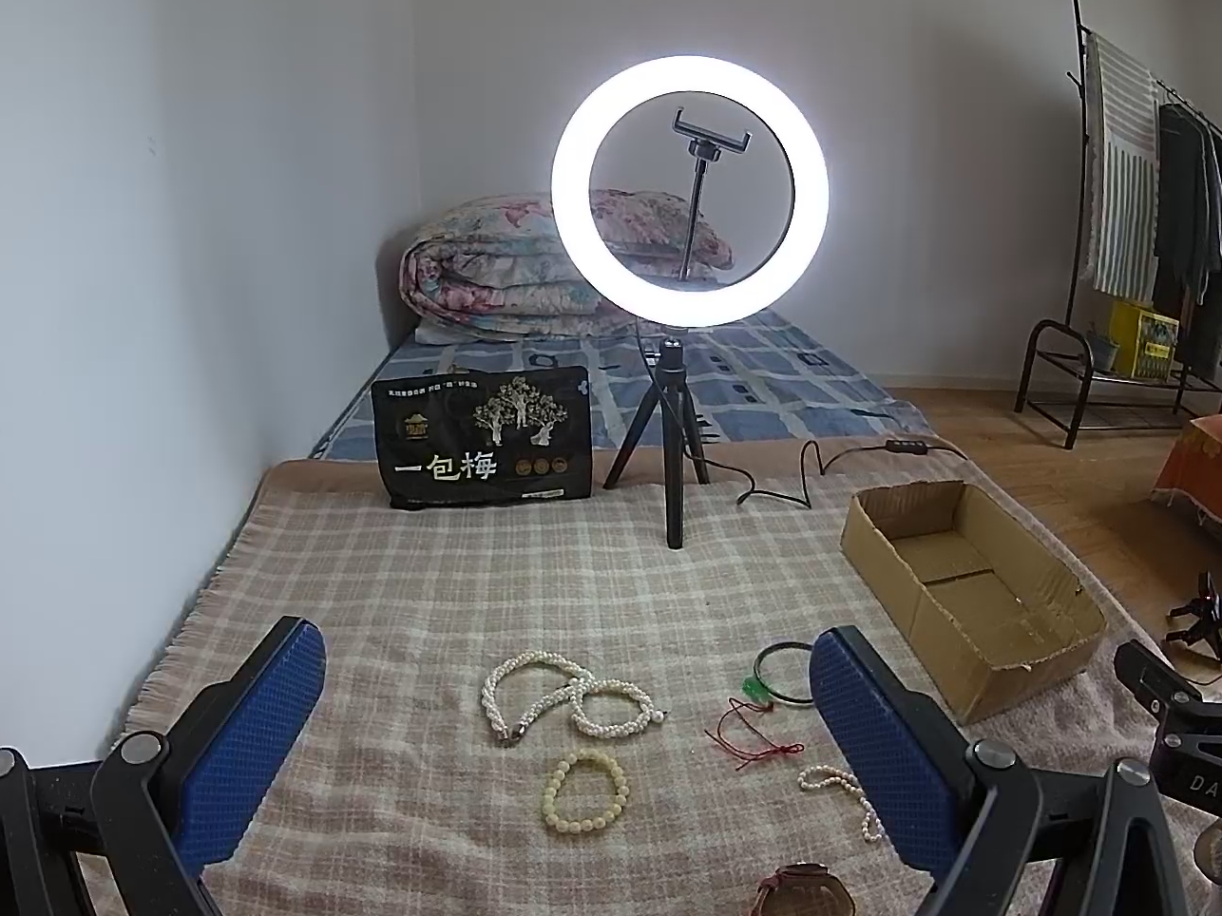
In distance from the camera, the black bag located at 486,439 compared with the brown leather watch is farther.
Compared with the brown leather watch, the black bag located at 486,439 sits to the left in the photo.
Looking at the image, the brown leather watch is positioned relative to the black bag located at 486,439 in this vertical direction: down.
